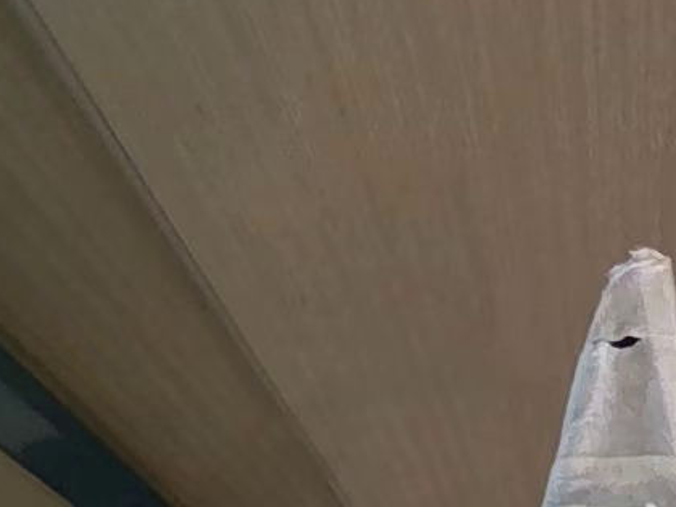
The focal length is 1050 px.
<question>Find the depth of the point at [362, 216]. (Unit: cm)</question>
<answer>Approximately 24.3 centimetres.</answer>
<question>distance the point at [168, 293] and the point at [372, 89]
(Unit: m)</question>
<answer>My estimate is 0.098 metres.</answer>
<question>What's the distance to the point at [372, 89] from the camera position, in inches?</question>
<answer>The point at [372, 89] sits about 8.3 inches away.</answer>
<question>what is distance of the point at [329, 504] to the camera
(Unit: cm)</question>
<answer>Approximately 40.9 centimetres.</answer>
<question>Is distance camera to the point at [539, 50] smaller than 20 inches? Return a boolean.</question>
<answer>true</answer>
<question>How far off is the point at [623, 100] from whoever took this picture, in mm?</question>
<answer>Roughly 212 millimetres from the viewpoint.</answer>
